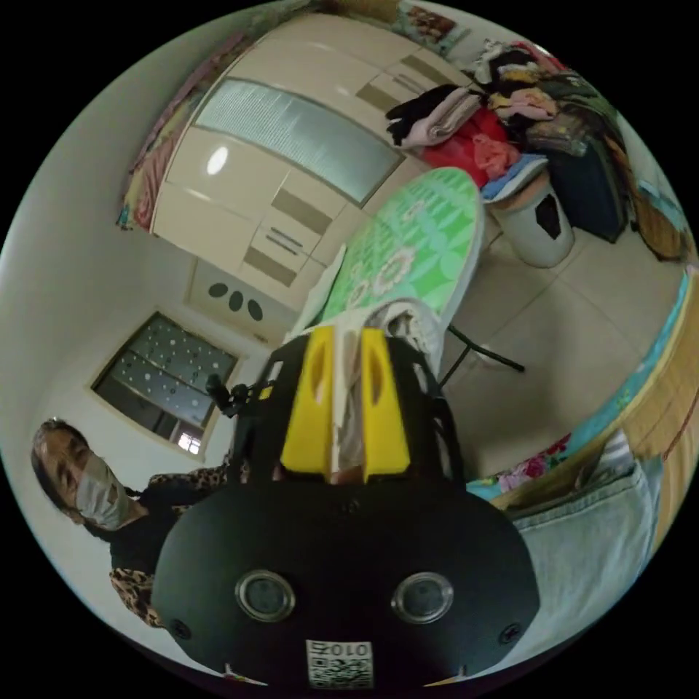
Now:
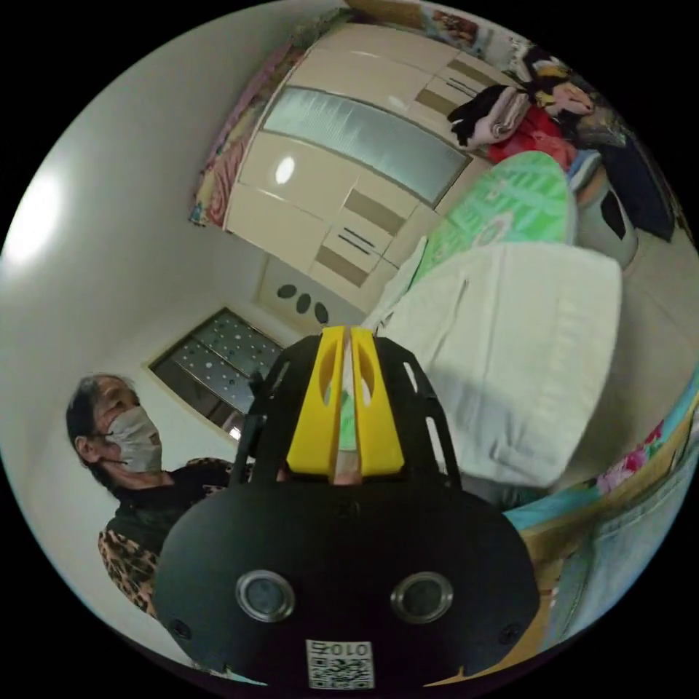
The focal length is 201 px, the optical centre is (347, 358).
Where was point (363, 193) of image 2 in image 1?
[291, 192]
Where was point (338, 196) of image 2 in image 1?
[266, 196]
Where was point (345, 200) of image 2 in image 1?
[273, 199]
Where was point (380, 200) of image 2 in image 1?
[307, 201]
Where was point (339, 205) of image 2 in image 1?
[267, 205]
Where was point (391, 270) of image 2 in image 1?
[318, 269]
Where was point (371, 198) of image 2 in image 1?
[298, 198]
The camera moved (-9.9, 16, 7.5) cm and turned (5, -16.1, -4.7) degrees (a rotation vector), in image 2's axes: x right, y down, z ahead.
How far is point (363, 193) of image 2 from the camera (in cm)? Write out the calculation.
In image 1: (291, 192)
Lens distortion: too large to triangulate
Estimated depth ≈ 133.1 cm
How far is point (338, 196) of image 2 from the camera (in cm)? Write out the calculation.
In image 1: (266, 196)
Lens distortion: too large to triangulate
Estimated depth ≈ 140.1 cm
